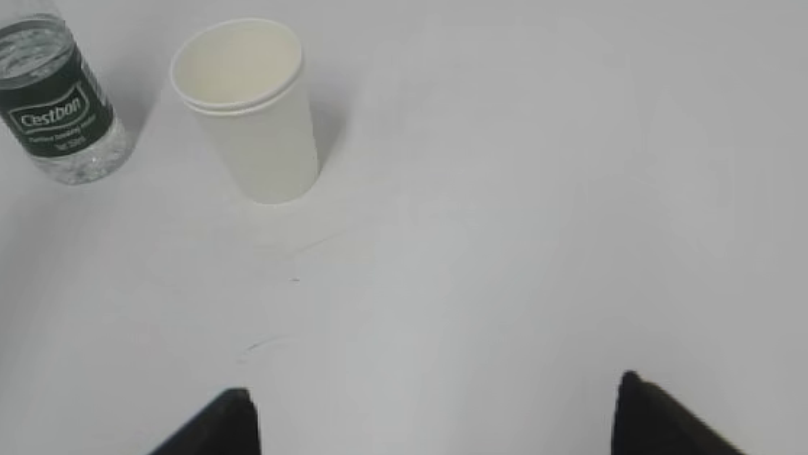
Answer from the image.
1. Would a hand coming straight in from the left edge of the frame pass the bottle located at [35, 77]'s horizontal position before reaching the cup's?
yes
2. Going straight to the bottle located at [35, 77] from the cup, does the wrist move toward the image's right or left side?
left
